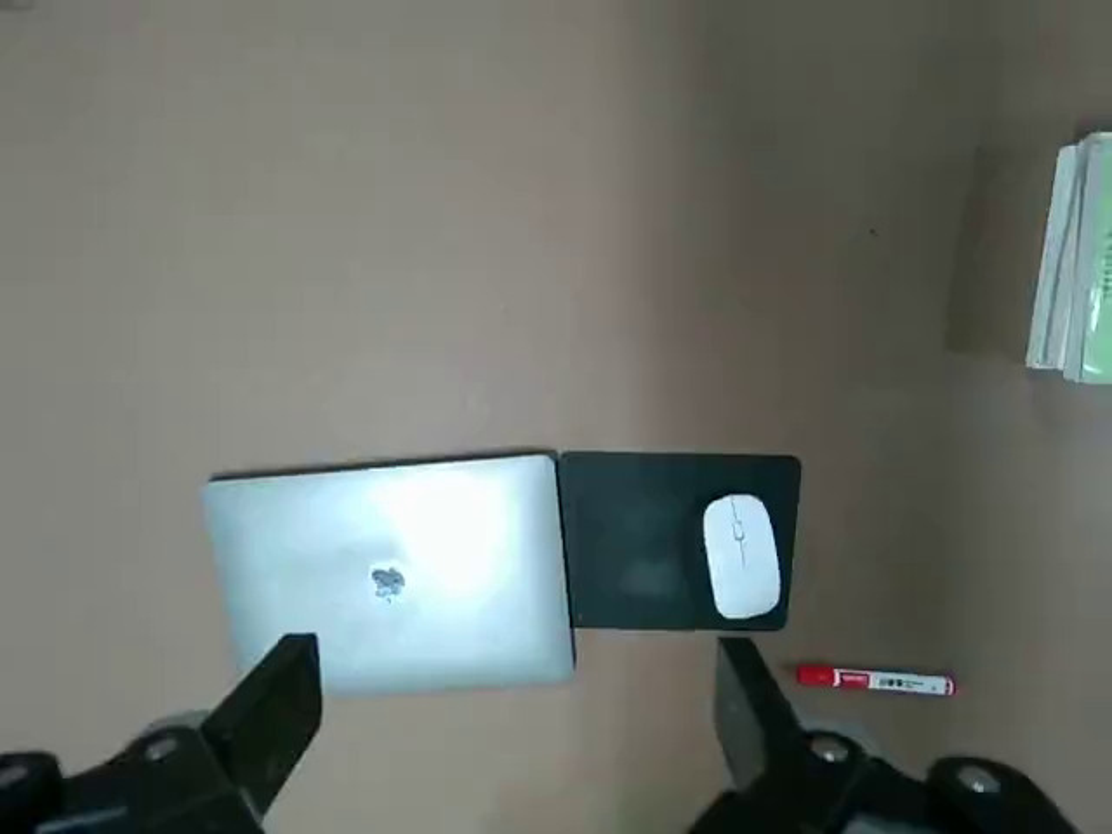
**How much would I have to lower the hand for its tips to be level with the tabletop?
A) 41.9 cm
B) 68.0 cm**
A

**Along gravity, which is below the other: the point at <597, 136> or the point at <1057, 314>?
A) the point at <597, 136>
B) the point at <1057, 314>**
A

